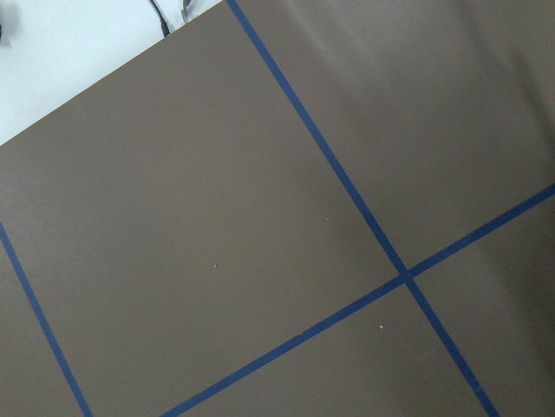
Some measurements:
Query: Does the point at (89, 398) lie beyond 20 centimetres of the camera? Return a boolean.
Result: True
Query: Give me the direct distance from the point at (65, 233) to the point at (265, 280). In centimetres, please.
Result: 26.0 centimetres.
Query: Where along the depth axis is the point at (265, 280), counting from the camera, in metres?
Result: 0.468 metres.
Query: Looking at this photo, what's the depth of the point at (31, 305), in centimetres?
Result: 50.2 centimetres.
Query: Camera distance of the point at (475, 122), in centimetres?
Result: 45.4 centimetres.
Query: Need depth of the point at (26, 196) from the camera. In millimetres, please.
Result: 515 millimetres.
